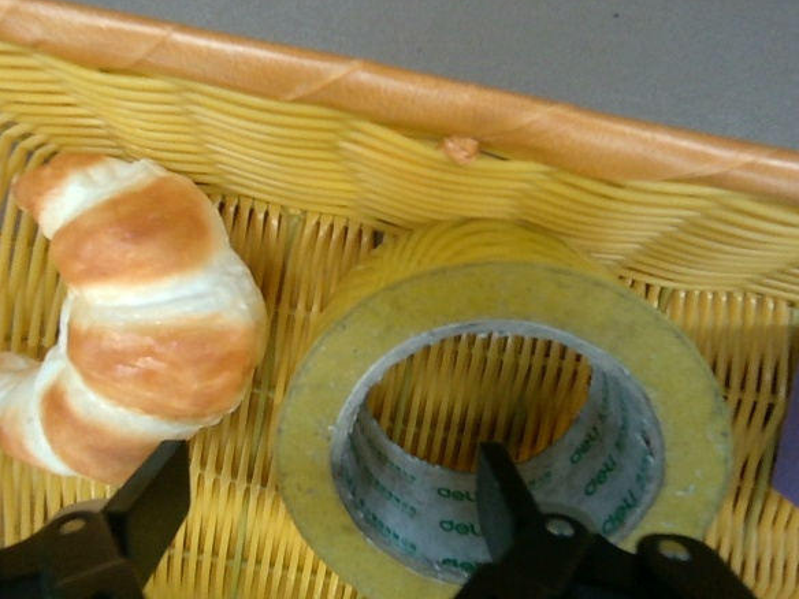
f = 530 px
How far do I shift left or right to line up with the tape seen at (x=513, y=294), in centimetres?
Right by 4.4 cm
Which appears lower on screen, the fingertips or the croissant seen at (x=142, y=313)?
The fingertips
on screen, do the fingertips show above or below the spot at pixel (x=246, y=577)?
Above
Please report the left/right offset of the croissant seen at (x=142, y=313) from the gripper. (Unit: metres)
Left by 0.047 m
